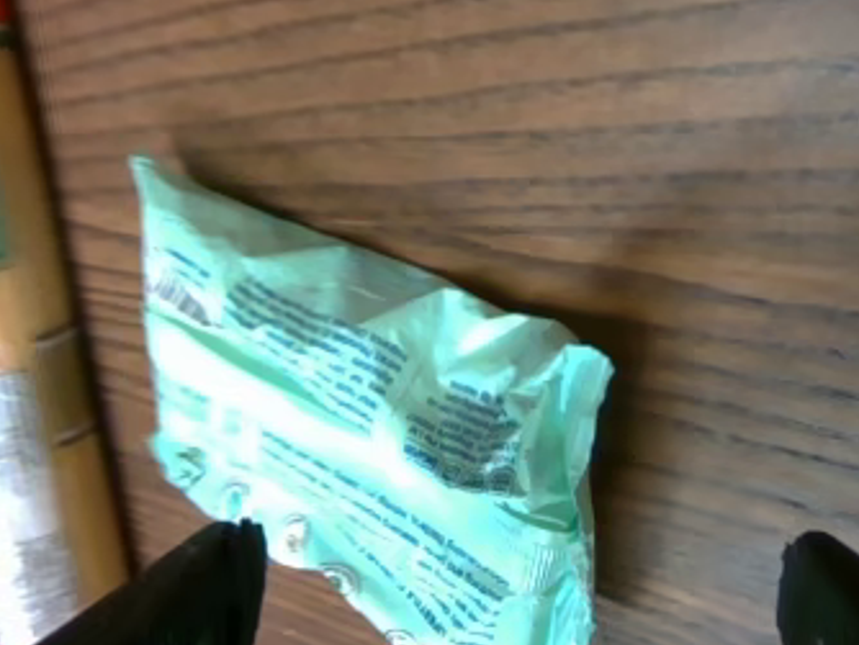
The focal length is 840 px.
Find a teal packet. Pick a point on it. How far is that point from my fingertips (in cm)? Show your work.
Where the fingertips would meet: pixel (520, 570), depth ≈ 9.5 cm
Teal packet: pixel (379, 407), depth ≈ 14.7 cm
Forward = object depth − fingertip depth = 14.7 − 9.5 = 5.2 cm
Right of the fingertips ≈ -2.5 cm
Down from the fingertips ≈ -1.0 cm
Distance = √(forward² + right² + down²) = √(5.2² + (-2.5)² + (-1.0)²) = 5.9 cm
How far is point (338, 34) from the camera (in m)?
0.159
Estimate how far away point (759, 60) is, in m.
0.124
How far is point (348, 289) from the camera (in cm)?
15.8
